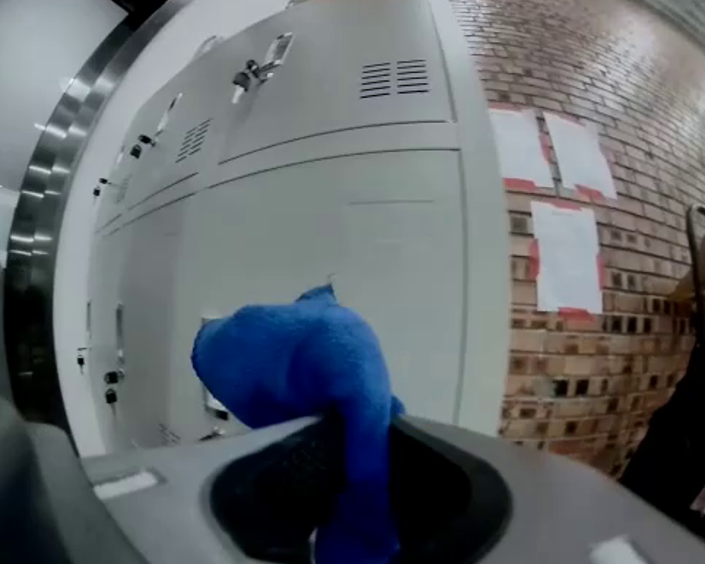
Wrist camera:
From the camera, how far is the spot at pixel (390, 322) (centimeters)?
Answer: 15.5
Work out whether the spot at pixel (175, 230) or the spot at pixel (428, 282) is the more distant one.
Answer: spot at pixel (175, 230)
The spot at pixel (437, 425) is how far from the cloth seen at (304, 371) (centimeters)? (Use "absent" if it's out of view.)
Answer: 6.6
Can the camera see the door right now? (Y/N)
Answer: Y
